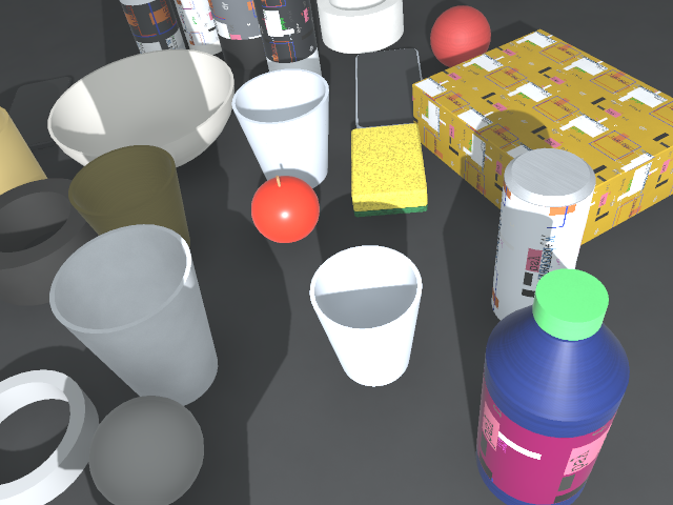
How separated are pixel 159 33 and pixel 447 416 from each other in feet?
1.970

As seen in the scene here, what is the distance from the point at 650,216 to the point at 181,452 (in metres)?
0.414

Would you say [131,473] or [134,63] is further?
[134,63]

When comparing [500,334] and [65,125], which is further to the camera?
[65,125]

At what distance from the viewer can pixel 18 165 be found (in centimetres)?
57.2

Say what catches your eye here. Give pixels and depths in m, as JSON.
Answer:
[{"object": "ball", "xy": [146, 451], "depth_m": 0.352}, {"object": "cup", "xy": [128, 188], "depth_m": 0.547}, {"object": "can", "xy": [538, 223], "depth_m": 0.366}]

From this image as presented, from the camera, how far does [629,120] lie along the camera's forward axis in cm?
50.2

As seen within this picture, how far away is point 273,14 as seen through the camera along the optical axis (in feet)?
2.098

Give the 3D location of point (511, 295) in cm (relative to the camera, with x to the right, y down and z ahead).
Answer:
(12.2, 3.0, 42.5)

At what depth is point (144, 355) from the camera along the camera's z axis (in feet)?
1.242

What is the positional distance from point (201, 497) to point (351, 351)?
0.136 meters

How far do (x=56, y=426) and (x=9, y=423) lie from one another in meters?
0.038

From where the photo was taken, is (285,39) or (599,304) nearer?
(599,304)

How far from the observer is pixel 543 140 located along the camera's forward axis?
19.63 inches

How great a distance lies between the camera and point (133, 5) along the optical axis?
0.736 metres

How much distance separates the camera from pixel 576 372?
0.273 meters

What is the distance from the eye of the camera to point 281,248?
0.540 metres

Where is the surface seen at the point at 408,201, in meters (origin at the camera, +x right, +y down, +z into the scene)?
(0.064, -0.045, 0.540)
